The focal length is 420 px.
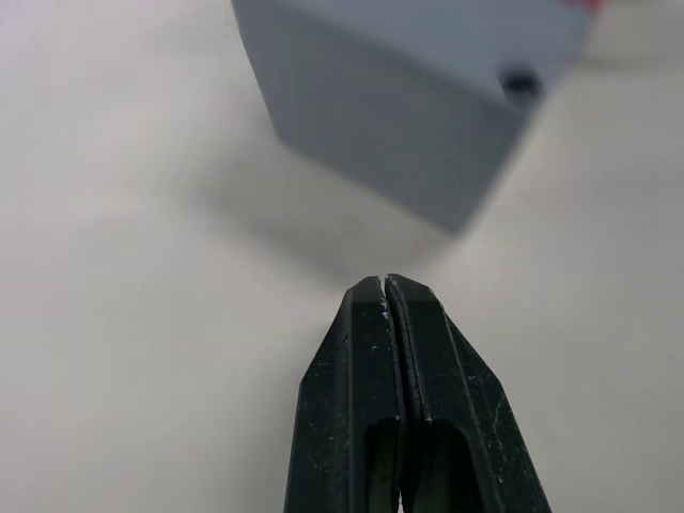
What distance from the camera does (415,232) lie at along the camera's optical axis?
124 mm

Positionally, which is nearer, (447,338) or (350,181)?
(447,338)

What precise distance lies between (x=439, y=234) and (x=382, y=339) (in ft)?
0.21

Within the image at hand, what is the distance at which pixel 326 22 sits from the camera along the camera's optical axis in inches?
3.16

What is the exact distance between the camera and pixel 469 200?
0.10 m

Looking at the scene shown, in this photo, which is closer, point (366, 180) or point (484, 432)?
point (484, 432)

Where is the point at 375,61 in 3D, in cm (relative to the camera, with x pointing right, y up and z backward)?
(0.7, 3.8, -8.2)

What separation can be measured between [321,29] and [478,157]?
4.1 centimetres

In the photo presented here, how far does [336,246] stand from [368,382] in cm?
6.6

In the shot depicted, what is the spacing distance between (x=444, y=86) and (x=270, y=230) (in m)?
0.07

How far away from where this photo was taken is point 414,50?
0.08 m

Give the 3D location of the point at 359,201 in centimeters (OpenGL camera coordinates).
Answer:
(0.5, 1.7, -12.9)

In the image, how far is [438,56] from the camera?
7.6cm

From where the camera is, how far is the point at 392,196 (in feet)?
0.41

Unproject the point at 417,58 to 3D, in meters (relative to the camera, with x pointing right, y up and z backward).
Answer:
(0.014, 0.037, -0.077)

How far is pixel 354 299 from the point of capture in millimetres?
75

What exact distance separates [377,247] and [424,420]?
71 mm

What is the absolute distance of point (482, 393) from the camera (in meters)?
0.06

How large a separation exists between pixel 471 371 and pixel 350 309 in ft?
0.07

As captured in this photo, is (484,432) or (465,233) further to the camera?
(465,233)

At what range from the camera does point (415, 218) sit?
0.12m
